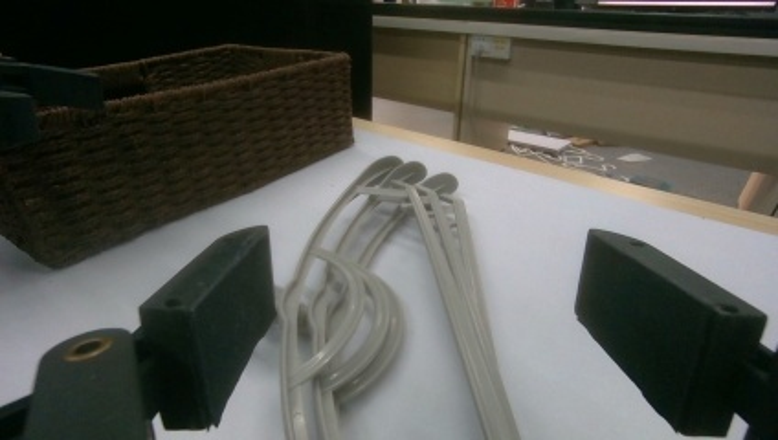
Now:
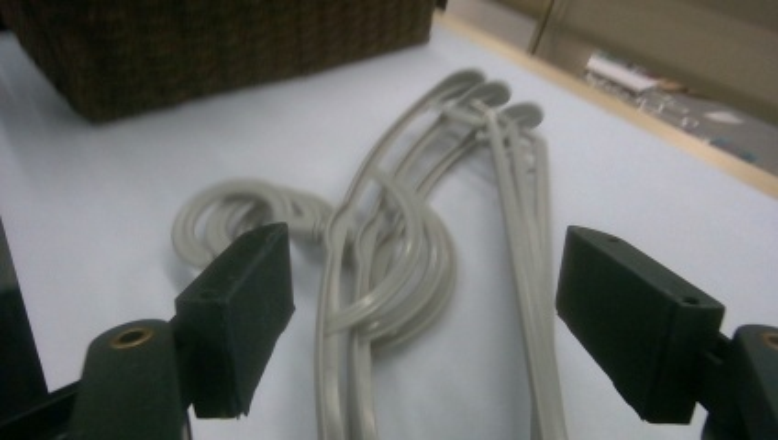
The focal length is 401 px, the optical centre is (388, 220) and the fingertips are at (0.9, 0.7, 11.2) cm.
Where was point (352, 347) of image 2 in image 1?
[316, 396]
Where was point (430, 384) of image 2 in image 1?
[394, 422]
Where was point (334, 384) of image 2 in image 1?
[303, 427]
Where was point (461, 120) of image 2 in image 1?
[387, 198]
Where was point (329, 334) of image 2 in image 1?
[293, 387]
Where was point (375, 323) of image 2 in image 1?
[334, 375]
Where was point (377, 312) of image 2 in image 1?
[334, 362]
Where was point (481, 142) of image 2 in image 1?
[408, 211]
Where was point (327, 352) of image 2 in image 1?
[293, 402]
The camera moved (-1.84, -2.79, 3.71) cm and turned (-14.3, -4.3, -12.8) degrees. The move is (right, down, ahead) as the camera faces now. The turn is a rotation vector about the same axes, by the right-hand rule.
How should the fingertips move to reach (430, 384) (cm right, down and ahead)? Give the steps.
Same point in image 1: (394, 422)
Lens distortion: small
With the camera's turn undone = (394, 422) rotated by (14.3, 4.3, 12.8) degrees = (392, 309)
Shift in y = 309 - 384 = -75 px
Pixels from centre = 309 - 220 = 89 px
Depth = (focal length × move down - pixels from centre × move ahead) / shift = (401 × (-2.79) - 89 × 3.71) / (-75) = (-1118.79 - 330.19) / (-75) = -1448.98 / (-75) = 19.3 cm
Right of the camera = (x - centre x) × depth / focal length = (430 - 388) × 19.3 / 401 = 2.0 cm
Down from the camera = (y - centre y) × depth / focal length = (384 - 220) × 19.3 / 401 = 7.9 cm
Offset = (right, down, depth) - fingertips = (2.0, 7.9, 19.3) - (0.9, 0.7, 11.2) = (1.1, 7.2, 8.1) cm
Between the fingers? no
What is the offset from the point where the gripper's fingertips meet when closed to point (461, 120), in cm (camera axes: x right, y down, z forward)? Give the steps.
Same point in image 1: (387, 198)
Lens distortion: small
With the camera's turn undone = (387, 198) rotated by (14.3, 4.3, 12.8) degrees = (434, 98)
Shift in x = 434 - 461 = -27 px
Pixels from centre = 434 - 388 = 46 px
Depth = (focal length × move right - pixels from centre × move ahead) / shift = (401 × (-1.84) - 46 × 3.71) / (-27) = (-737.84 - 170.66) / (-27) = -908.5 / (-27) = 33.6 cm
Right of the camera = (x - centre x) × depth / focal length = (461 - 388) × 33.6 / 401 = 6.1 cm
Down from the camera = (y - centre y) × depth / focal length = (120 - 220) × 33.6 / 401 = -8.4 cm
Offset = (right, down, depth) - fingertips = (6.1, -8.4, 33.6) - (0.9, 0.7, 11.2) = (5.2, -9.1, 22.4) cm
Between the fingers? no
